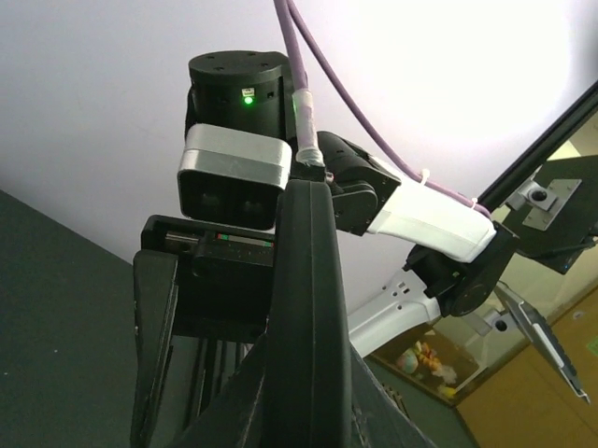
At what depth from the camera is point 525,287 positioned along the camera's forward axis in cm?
327.9

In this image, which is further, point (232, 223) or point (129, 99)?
point (129, 99)

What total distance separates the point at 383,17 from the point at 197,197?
57.4cm

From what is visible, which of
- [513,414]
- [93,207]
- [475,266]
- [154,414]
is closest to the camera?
[154,414]

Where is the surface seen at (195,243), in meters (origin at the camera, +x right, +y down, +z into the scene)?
(-0.054, 0.009, 0.191)

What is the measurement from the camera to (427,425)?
9.960 feet

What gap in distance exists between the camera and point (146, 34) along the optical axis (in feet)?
1.829

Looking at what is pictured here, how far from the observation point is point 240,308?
20.4cm

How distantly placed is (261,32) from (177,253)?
1.667ft

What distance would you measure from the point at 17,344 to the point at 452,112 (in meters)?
0.741

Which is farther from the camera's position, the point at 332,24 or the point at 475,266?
the point at 332,24

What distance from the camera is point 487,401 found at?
339.3cm

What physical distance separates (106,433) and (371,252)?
539mm

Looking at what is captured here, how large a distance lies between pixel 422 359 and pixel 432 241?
3.528 m

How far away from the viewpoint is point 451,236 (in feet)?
1.237

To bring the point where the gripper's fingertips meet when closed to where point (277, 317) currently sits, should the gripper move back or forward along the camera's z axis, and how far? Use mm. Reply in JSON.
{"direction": "back", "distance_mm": 25}

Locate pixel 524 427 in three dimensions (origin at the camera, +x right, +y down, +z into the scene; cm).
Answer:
(188.0, 167.9, 303.9)

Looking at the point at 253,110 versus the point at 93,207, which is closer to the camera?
the point at 253,110

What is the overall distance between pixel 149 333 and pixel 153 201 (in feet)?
1.830

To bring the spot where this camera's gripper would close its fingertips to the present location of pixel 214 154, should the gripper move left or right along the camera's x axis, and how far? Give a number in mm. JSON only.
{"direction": "left", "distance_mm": 34}

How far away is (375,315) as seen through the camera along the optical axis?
1.501 feet

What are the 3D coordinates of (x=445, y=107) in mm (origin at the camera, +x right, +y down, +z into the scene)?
(267, -219, 672)

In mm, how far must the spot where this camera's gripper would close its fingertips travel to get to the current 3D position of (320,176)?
74

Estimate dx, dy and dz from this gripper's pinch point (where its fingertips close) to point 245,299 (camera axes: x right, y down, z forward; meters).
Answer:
(-0.030, 0.006, 0.104)

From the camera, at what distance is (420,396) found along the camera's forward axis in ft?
11.300

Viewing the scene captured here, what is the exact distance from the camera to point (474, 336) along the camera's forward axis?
344.1 centimetres

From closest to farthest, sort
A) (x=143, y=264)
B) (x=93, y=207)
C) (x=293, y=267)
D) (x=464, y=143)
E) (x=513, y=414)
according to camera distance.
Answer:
(x=293, y=267) → (x=143, y=264) → (x=93, y=207) → (x=464, y=143) → (x=513, y=414)
